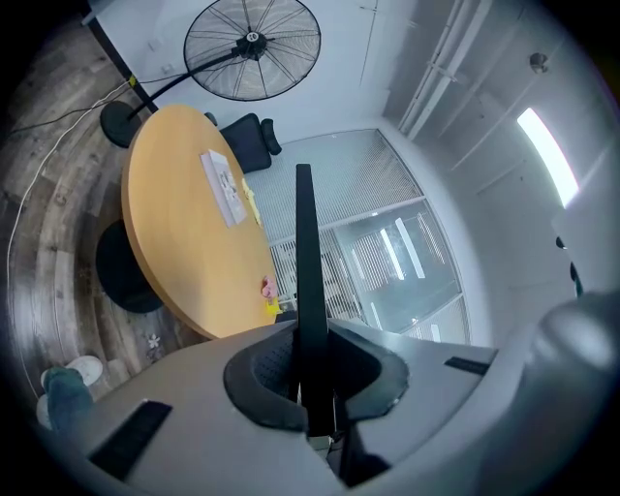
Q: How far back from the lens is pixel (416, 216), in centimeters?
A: The depth is 127.5cm.
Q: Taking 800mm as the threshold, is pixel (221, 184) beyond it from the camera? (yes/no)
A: No.
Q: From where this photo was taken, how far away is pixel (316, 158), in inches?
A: Around 54.5in.
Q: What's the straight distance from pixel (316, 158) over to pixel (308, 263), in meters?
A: They're about 1.592m apart.
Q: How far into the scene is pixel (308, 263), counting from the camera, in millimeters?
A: That's 94mm.
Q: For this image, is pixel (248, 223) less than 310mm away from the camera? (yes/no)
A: No.
